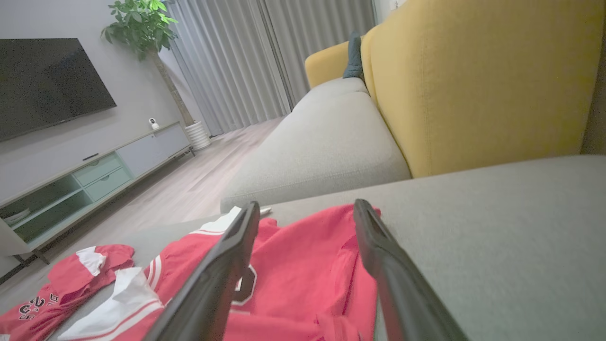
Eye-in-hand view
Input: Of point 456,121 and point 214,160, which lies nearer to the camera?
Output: Point 456,121.
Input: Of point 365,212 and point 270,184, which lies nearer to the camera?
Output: Point 365,212.
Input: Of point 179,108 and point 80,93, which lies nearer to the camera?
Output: Point 80,93.
